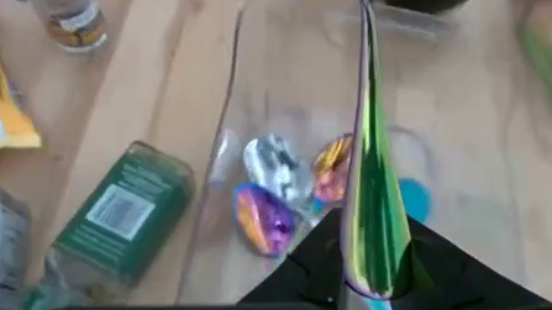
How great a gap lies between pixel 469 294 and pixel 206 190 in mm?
244

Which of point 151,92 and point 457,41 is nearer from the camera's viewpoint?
point 151,92

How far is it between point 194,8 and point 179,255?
217 millimetres

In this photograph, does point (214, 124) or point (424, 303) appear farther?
point (214, 124)

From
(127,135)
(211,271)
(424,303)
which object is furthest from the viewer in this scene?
(127,135)

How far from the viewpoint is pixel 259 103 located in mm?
324

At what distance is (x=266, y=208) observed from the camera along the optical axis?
261 millimetres

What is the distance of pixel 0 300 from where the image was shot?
9.01 inches

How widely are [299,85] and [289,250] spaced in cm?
13.9

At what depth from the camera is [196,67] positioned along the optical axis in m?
0.335

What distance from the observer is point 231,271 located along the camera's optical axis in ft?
0.869

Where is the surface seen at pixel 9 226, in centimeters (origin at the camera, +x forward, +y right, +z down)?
(24.6, -15.1, 4.1)

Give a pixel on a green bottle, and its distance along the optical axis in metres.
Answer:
[115, 227], 0.231 metres

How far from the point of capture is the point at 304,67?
343mm

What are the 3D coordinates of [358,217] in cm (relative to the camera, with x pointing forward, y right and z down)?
(8.1, 1.7, 1.3)

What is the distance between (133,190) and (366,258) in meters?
0.191

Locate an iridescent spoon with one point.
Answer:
(367, 116)

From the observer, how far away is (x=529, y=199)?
0.980 feet

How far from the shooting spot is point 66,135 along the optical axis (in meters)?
0.302
